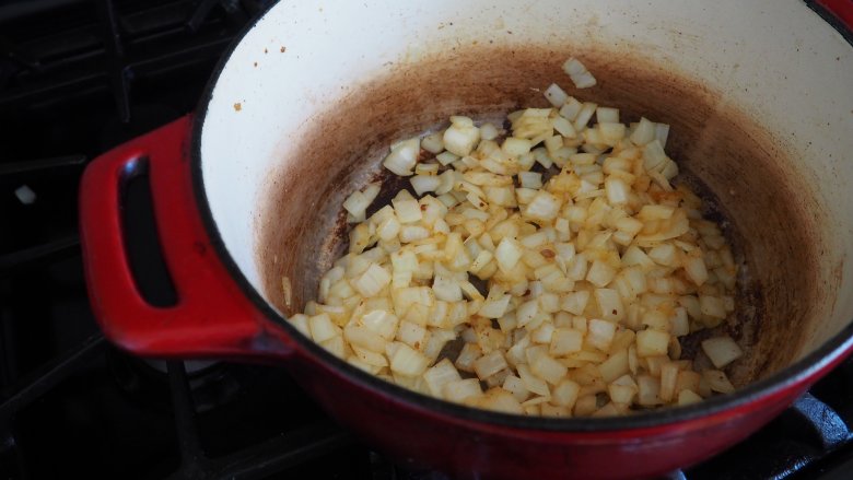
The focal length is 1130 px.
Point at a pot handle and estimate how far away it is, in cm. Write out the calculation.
Location: (183, 255)
Edge pixels: (108, 152), (215, 355)
Size in pixels = sqrt((215 - 108)^2 + (355 - 152)^2) = 229 px
Physical size ≈ 8.5 cm
Distance = focal length * physical size / size in pixels = 1130 * 8.5 / 229 = 41.9 cm
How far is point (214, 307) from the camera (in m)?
0.411
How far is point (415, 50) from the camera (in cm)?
56.5
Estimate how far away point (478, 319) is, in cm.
53.5
